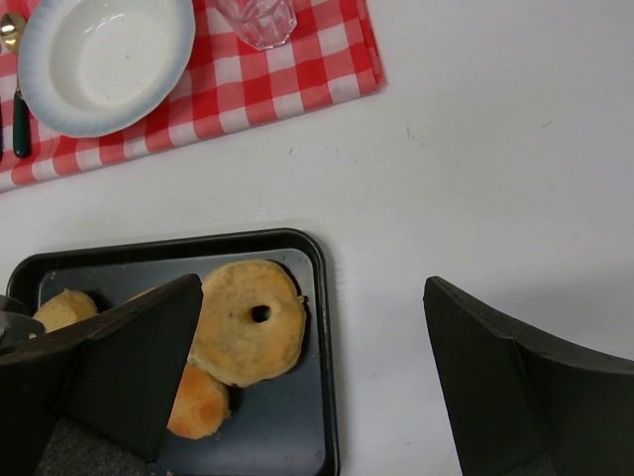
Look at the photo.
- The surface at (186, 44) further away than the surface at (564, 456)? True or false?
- True.
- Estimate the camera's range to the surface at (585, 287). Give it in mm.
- 324 mm.
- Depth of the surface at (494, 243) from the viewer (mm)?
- 342 mm.
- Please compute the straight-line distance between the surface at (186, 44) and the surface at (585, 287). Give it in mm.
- 430 mm.
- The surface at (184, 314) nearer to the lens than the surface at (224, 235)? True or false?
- True.
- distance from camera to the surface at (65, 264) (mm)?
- 413 mm.
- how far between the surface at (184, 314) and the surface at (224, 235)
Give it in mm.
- 240 mm.
